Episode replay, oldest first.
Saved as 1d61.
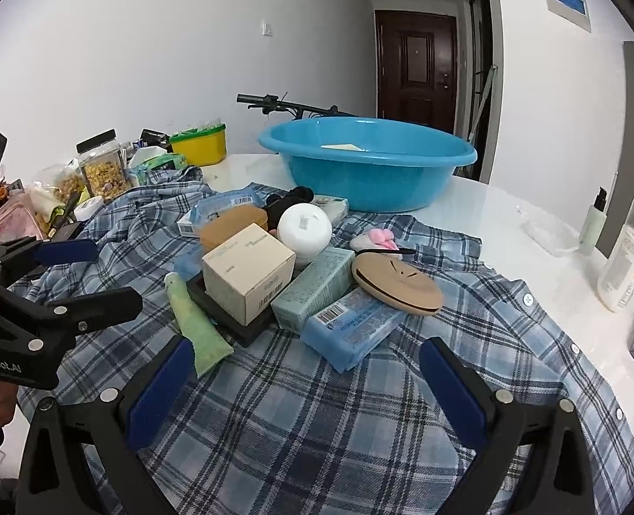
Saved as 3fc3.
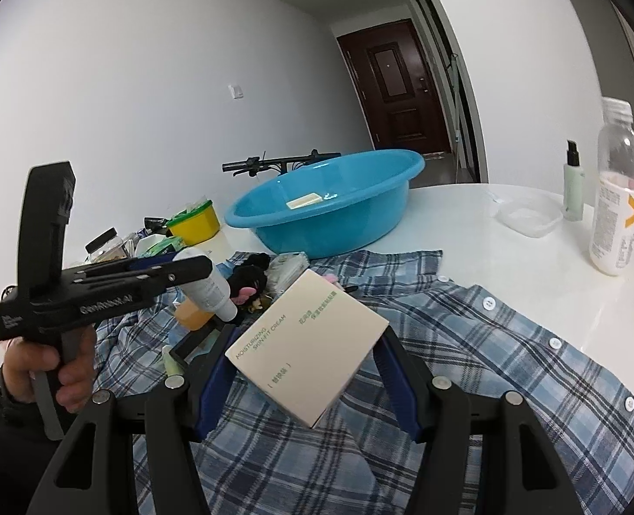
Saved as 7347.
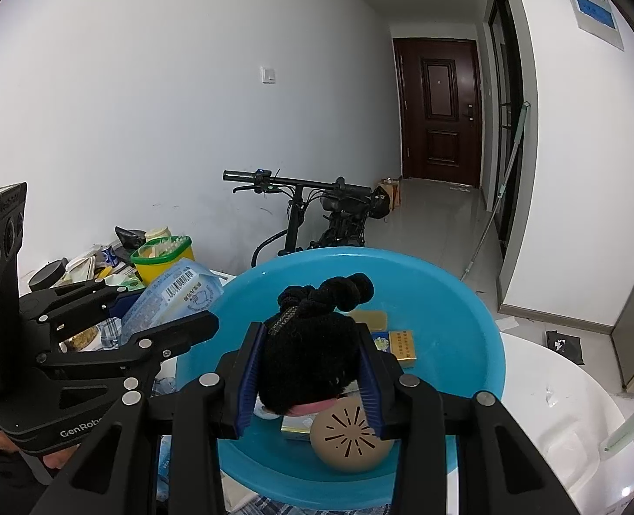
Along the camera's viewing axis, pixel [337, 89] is 1.69 metres out.
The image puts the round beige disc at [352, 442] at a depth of 0.20 metres.
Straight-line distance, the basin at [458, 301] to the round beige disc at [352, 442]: 0.20 metres.
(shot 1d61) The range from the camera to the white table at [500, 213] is 0.37 metres.
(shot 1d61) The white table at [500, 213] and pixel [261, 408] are 0.45 metres apart.
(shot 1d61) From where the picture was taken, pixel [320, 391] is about 0.16 metres away.
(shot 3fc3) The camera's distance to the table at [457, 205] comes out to 0.41 metres.
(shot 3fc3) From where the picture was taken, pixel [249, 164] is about 0.98 metres away.
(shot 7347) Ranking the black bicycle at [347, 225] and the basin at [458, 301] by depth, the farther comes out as the black bicycle.
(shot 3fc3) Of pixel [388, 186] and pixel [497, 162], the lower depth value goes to pixel [388, 186].
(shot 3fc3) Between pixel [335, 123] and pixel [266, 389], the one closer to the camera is pixel [266, 389].
